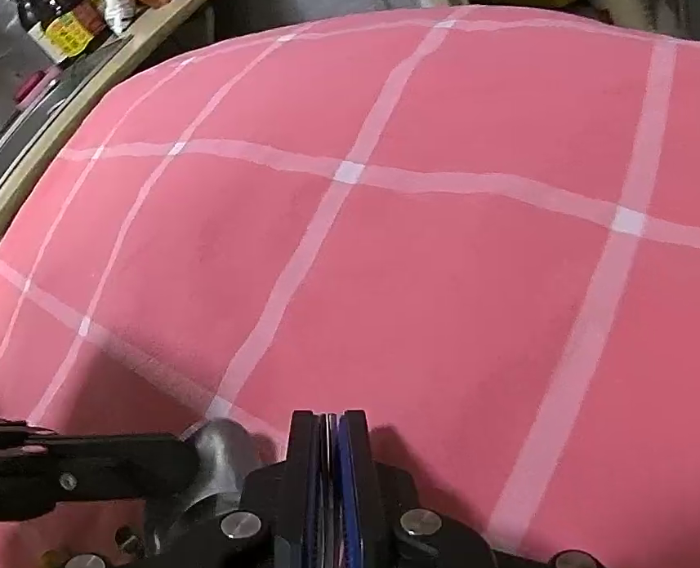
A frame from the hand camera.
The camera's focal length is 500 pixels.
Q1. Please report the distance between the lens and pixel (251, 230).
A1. 195 mm

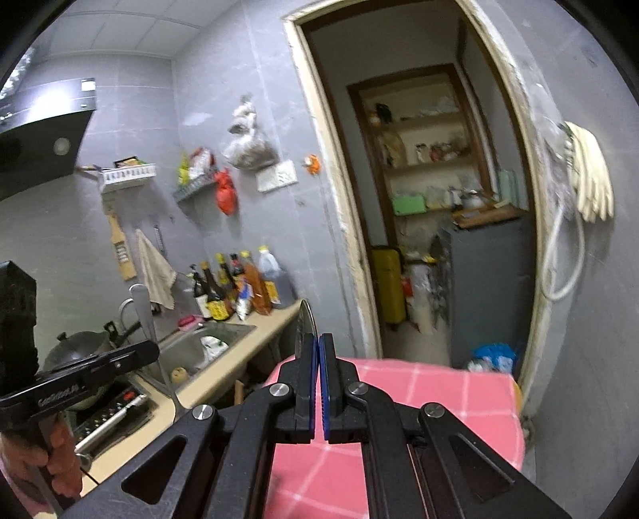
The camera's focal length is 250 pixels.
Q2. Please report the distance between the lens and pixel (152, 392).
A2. 541 mm

